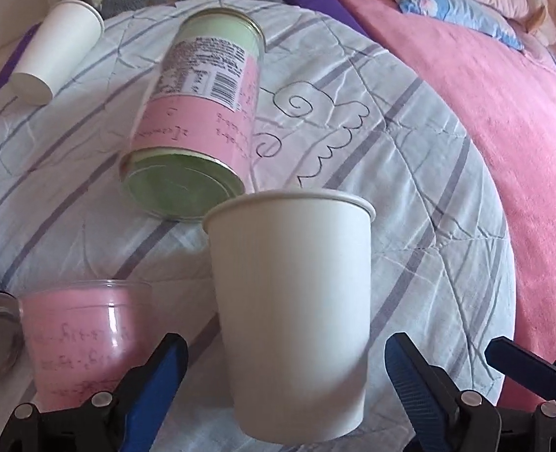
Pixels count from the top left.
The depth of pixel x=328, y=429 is 9 cm.
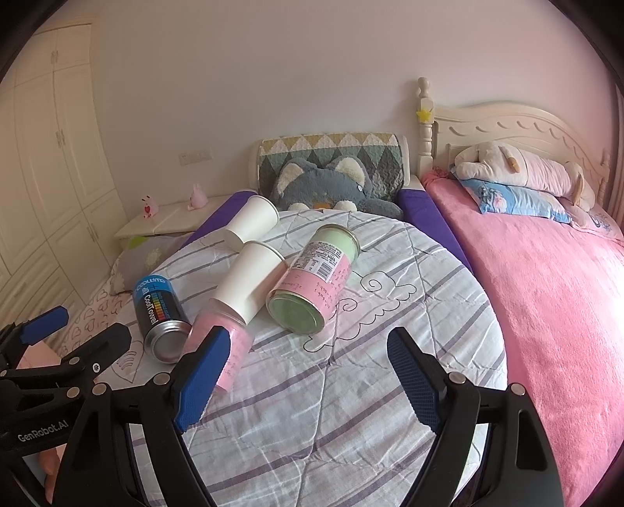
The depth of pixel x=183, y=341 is 23 cm.
